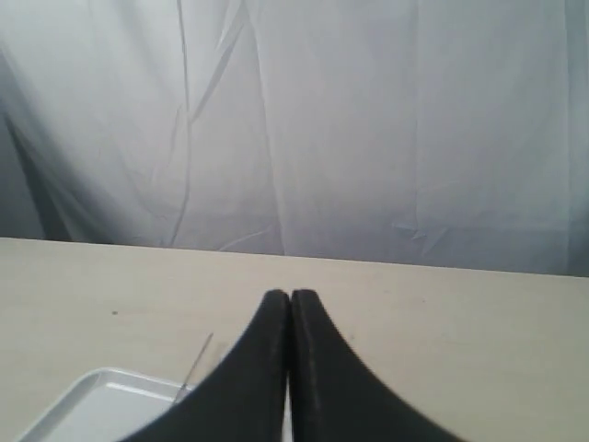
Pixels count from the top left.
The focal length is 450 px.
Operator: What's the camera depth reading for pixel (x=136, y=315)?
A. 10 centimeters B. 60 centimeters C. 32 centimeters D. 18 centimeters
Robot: B
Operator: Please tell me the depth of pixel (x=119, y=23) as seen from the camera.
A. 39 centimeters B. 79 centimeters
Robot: B
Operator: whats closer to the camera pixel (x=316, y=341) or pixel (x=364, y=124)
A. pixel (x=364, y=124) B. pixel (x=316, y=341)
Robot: B
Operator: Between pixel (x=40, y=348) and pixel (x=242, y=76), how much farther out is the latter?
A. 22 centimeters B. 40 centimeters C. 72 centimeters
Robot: A
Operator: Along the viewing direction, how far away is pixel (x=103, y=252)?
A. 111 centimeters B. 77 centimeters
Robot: B
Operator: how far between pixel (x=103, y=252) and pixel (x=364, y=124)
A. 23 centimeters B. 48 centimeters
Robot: B
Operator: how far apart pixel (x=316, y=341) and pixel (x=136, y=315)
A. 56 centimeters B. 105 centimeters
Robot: A
